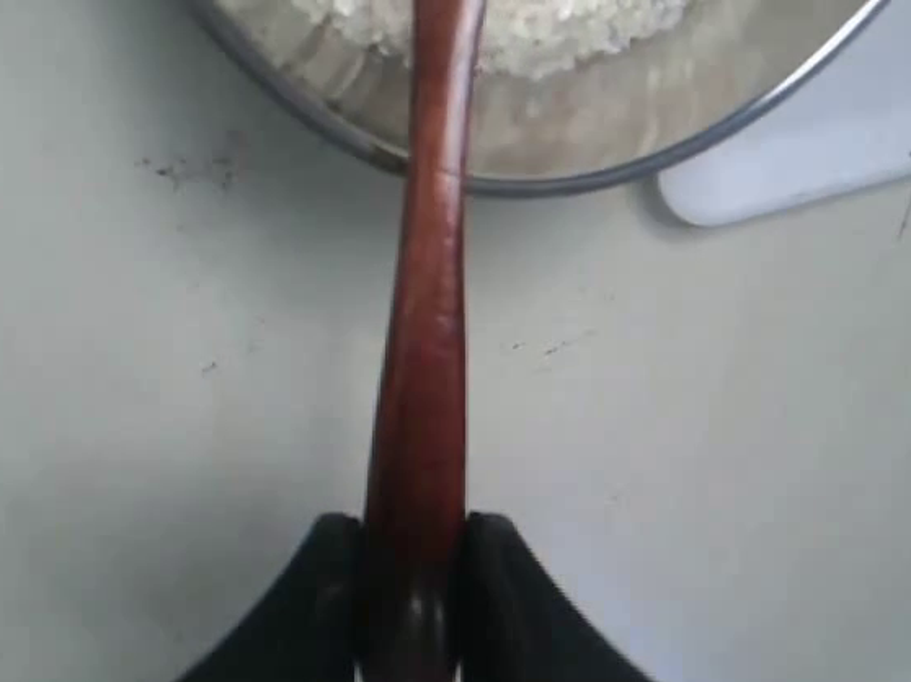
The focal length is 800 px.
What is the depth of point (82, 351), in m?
0.179
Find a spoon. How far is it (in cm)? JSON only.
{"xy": [425, 343], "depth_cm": 10.4}
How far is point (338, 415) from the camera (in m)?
0.224
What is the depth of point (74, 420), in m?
0.189
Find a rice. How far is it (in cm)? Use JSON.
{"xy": [568, 25], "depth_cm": 13.8}
